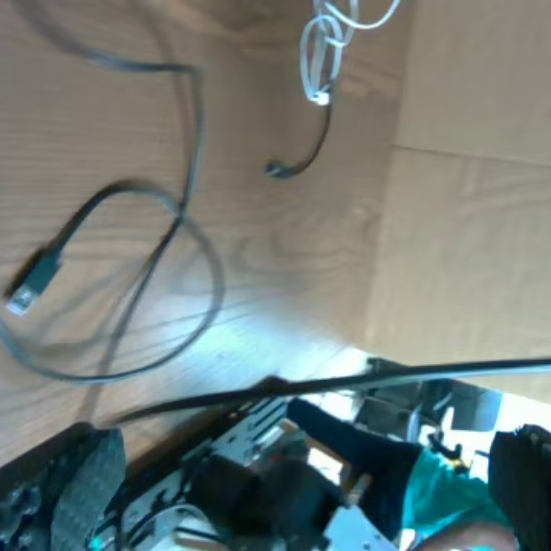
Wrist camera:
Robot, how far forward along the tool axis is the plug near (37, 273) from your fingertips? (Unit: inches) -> About 8.5 in along the axis.
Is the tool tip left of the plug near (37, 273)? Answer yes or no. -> no
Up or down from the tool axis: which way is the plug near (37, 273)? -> Go down.
